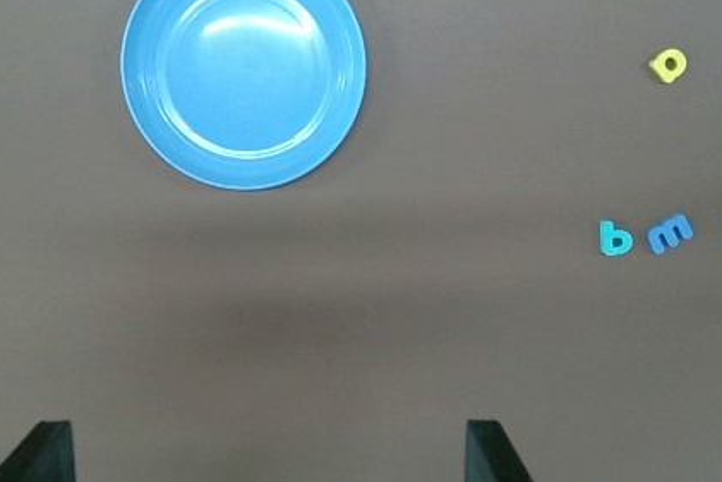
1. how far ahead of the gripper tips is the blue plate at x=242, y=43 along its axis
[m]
0.399
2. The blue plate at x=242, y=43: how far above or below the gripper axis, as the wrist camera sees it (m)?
up: 0.144
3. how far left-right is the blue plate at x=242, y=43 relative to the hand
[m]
left: 0.049
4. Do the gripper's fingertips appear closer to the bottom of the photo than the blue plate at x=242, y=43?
yes
